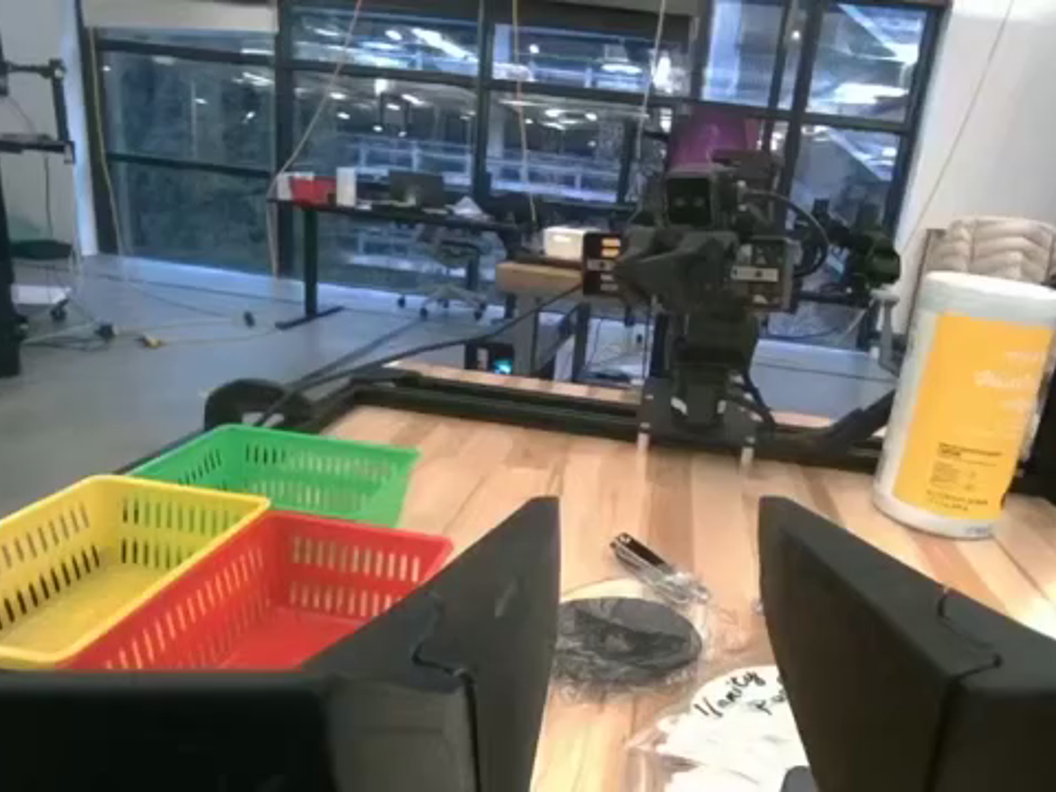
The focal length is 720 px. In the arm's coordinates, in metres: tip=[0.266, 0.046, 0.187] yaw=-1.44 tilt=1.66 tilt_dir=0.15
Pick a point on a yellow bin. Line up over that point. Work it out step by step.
Yellow bin: pixel (12, 597)
Going straight down, the gripper lands: below the image
Gap right in the image ≈ -0.300 m
Gap up in the image ≈ 0.219 m
Image right, in the arm's axes = (cos(yaw), sin(yaw)) = (cos(-1.44), sin(-1.44)) = (0.130, -0.991)
Image up, in the arm's axes = (-sin(yaw), cos(yaw)) = (0.991, 0.130)
Move = gap right × image right + gap up × image up = -0.300 × (0.130, -0.991) + 0.219 × (0.991, 0.130) = (0.178, 0.326) m
Goal = tip + move = (0.266, 0.046) + (0.178, 0.326) = (0.444, 0.372) m
Length of the move = √(0.178² + 0.326²) = 0.371 m
Lined up before moving (within 0.02 m)? 0.371 ≥ 0.02, so no
